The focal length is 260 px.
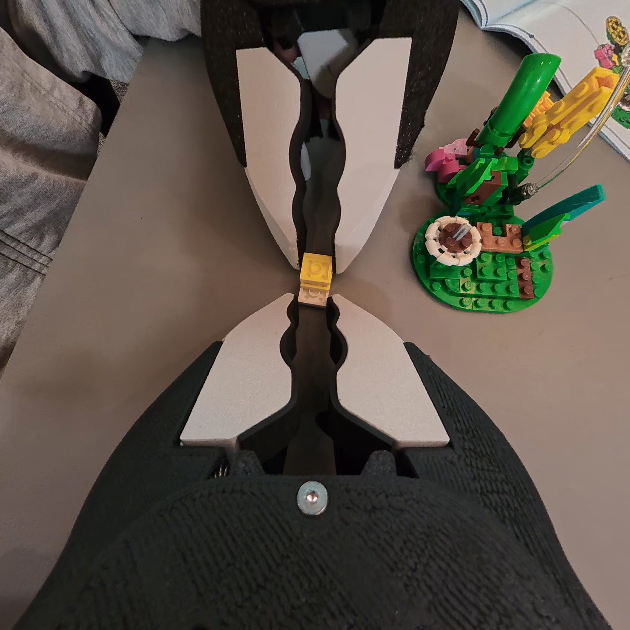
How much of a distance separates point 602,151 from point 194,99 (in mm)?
275

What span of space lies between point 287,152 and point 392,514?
128 mm

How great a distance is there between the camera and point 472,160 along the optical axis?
14.8 centimetres

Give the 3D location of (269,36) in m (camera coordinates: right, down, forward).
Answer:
(-0.018, -0.113, 0.107)

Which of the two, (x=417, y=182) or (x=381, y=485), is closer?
(x=381, y=485)

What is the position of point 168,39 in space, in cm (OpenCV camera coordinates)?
(-10.6, -19.9, 19.1)

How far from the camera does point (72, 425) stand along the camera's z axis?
0.133 metres

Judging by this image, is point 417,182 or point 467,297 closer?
point 467,297

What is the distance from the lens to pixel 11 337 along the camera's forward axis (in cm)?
17.9

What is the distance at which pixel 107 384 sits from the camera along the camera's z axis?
13.8 centimetres

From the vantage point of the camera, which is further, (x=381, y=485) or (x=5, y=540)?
(x=5, y=540)

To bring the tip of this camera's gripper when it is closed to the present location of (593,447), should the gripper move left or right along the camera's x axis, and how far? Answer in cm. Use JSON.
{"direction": "right", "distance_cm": 13.9}

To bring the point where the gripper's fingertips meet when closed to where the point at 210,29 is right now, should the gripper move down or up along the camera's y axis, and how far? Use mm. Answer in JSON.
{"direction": "up", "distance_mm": 101}

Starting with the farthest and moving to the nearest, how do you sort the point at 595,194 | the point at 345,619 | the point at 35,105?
the point at 35,105
the point at 595,194
the point at 345,619

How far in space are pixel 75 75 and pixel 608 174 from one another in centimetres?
40.6

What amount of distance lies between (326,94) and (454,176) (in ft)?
0.270

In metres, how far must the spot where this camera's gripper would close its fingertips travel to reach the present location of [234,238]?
0.062

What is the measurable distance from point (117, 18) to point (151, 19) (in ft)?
0.092

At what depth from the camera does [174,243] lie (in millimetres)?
157

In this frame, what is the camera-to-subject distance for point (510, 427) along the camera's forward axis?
0.438ft

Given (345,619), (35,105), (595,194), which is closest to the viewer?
(345,619)

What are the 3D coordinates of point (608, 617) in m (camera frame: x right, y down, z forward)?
(0.127, 0.131, 0.115)

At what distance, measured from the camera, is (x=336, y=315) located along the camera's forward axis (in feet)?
0.373

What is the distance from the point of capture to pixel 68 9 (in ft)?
0.602

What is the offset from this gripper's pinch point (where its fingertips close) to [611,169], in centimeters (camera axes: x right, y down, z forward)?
(19.1, -8.6, 2.5)

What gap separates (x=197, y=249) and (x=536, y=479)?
21.5 cm

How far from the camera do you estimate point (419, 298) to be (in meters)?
0.150
